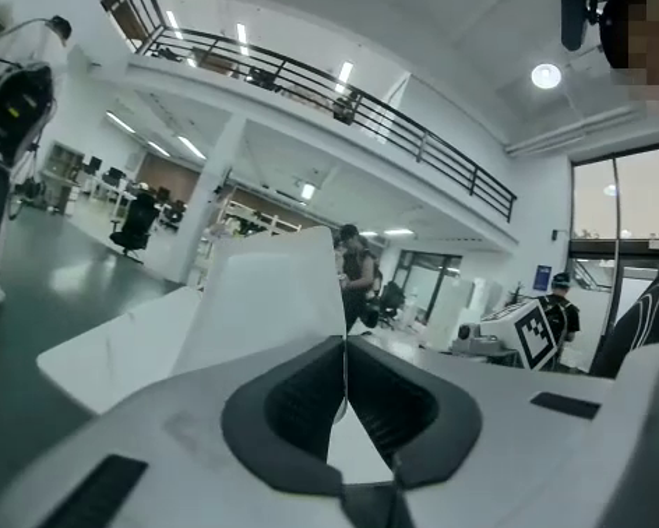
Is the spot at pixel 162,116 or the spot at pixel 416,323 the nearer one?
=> The spot at pixel 162,116.
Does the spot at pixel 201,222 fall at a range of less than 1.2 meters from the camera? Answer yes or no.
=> No.
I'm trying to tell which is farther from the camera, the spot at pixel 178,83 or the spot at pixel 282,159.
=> The spot at pixel 282,159.
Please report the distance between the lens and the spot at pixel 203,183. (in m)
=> 2.31 meters.
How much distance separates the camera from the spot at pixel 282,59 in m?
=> 2.36 meters.
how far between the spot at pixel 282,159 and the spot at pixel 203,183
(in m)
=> 1.99 meters.
